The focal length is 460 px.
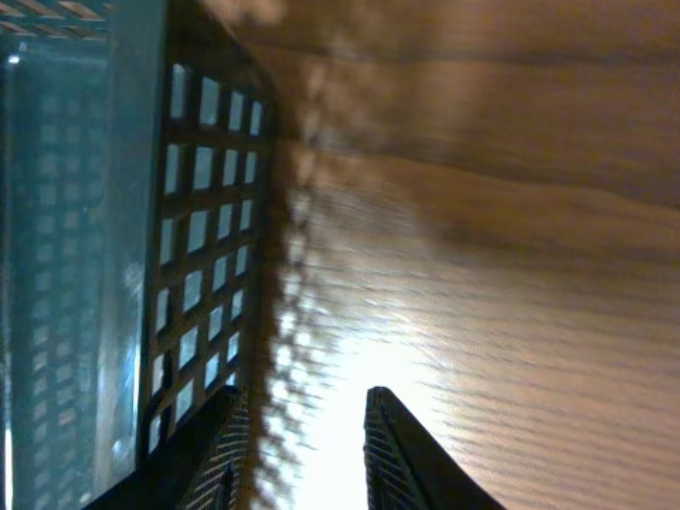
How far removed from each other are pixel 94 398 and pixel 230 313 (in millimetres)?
88

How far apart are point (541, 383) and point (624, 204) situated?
0.053 metres

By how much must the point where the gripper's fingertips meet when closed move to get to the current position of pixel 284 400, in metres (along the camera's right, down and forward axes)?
(-0.011, 0.014, 0.058)

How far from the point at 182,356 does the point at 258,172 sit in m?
0.055

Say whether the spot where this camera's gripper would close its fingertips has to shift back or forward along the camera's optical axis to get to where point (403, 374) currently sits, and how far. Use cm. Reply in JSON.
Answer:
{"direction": "forward", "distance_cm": 4.9}

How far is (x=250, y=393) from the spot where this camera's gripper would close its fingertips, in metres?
0.065

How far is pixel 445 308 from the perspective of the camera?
138mm

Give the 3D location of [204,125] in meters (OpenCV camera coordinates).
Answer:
(-0.028, -0.026, 0.092)

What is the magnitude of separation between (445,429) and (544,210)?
71mm

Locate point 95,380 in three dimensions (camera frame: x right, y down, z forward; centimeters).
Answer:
(-9.3, 4.8, 16.7)

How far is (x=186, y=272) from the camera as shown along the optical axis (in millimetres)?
93

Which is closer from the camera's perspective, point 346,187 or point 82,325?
point 346,187

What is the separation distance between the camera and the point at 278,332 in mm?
149

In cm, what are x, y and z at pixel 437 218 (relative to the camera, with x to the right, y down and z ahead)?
(2.7, -1.0, 13.4)

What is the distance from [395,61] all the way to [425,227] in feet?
0.154

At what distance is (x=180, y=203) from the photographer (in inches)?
3.39

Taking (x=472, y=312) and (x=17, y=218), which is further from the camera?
(x=17, y=218)

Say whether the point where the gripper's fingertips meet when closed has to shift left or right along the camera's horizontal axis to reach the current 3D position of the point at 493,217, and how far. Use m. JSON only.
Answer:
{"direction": "right", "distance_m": 0.050}

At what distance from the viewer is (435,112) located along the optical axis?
0.129 metres

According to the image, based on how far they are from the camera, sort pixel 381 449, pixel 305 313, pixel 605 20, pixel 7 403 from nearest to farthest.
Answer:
pixel 381 449, pixel 605 20, pixel 305 313, pixel 7 403

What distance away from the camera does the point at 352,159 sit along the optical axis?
13.6cm

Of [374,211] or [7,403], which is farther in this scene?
[7,403]

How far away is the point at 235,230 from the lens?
0.387 feet

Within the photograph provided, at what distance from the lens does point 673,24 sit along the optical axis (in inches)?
4.54

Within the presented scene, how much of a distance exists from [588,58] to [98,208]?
153 millimetres

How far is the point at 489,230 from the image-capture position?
0.132 meters

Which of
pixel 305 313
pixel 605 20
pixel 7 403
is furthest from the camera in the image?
pixel 7 403
